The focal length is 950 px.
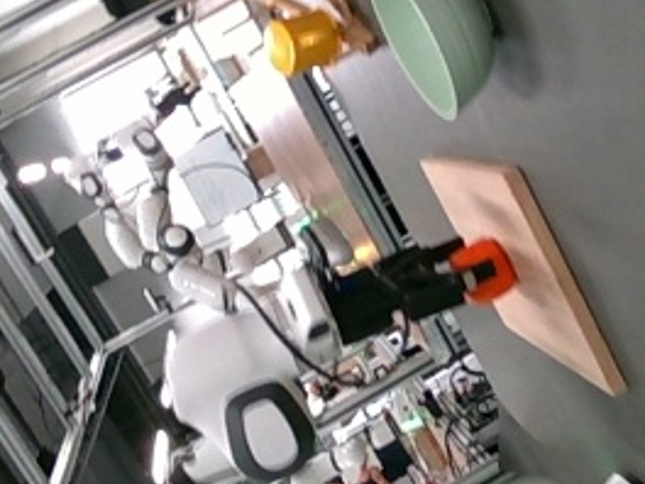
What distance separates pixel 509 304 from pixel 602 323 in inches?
10.68

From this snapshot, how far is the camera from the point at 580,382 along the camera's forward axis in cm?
104.2

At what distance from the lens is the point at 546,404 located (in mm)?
1296

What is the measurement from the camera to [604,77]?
1.865 feet

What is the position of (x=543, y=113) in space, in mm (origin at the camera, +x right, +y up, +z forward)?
(166, 96, 702)

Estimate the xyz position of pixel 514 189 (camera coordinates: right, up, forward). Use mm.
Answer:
(172, 47, 841)

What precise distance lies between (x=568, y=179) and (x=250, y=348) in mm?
322

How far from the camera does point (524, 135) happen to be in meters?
0.773

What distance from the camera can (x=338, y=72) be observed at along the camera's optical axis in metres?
1.444

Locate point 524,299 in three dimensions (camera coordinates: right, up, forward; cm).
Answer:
(22.0, -6.3, 102.3)

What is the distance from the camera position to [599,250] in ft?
2.450

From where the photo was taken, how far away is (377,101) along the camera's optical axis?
4.151 ft

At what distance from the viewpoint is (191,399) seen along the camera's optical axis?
847 mm

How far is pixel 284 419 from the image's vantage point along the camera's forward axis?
81.9 centimetres
